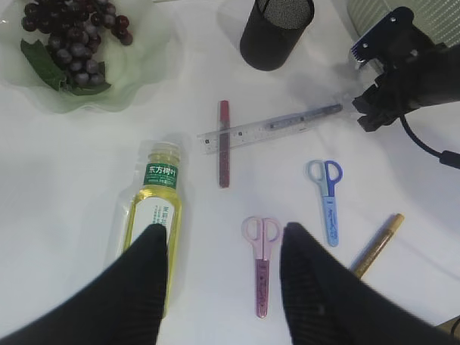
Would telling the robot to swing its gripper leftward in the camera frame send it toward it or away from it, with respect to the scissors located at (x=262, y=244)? Away from it.
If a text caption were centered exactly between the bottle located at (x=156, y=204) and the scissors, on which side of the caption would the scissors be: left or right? Right.
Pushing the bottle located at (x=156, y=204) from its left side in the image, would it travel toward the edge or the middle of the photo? The middle.
